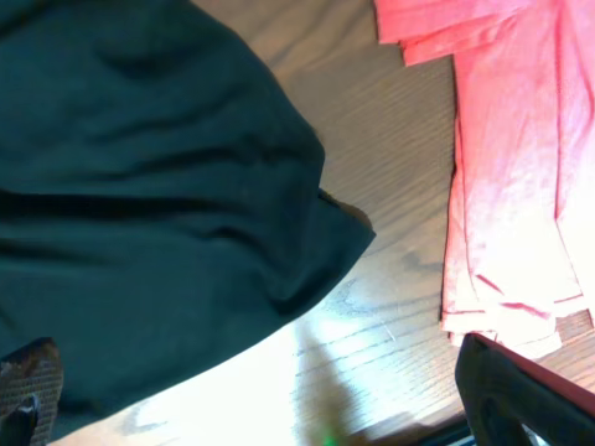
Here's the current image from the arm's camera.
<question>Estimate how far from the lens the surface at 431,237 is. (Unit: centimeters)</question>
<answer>37.2</answer>
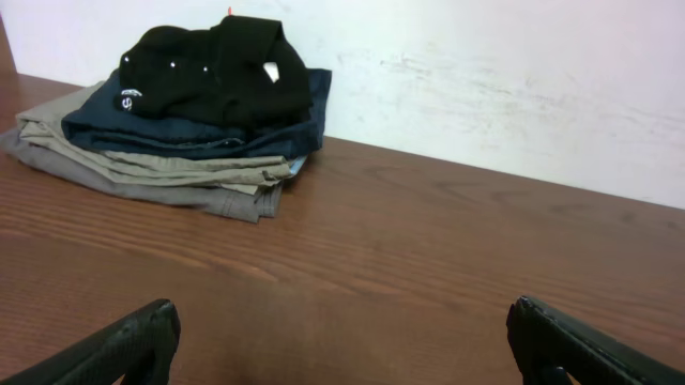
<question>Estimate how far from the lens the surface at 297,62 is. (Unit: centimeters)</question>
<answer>44.4</answer>
